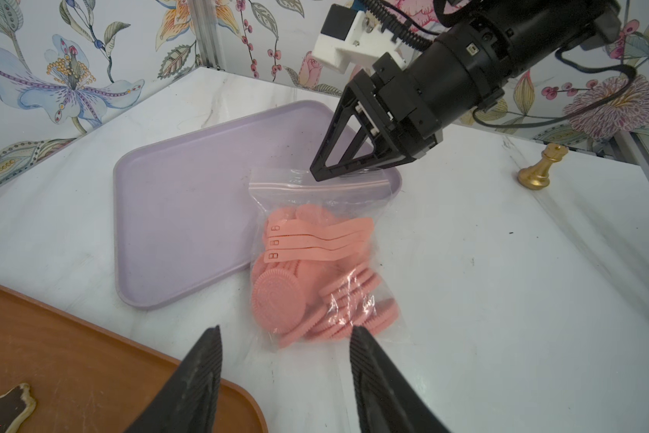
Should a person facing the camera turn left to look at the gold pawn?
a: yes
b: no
a
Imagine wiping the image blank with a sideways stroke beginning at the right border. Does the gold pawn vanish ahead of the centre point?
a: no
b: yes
b
